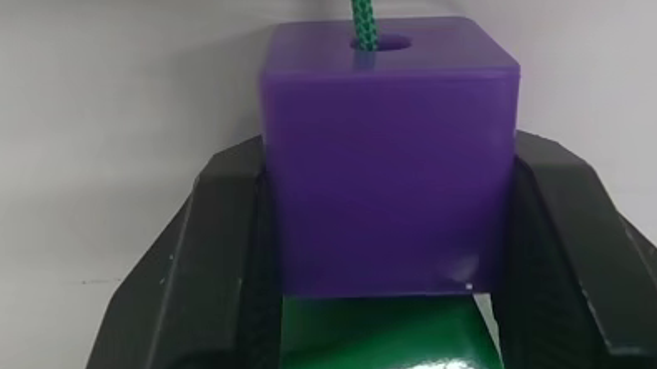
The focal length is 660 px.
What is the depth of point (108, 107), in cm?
11.0
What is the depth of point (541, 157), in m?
0.08
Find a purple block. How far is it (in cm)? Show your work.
Pixel: (391, 142)
Opposite edges: (267, 160), (513, 153)
Apparent size = √((513 - 267)² + (160 - 153)²) = 246 px
Actual size ≈ 2.8 cm
Depth = focal length · actual size / apparent size = 660 · 2.8 / 246 = 7.5 cm
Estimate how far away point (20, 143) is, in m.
0.11
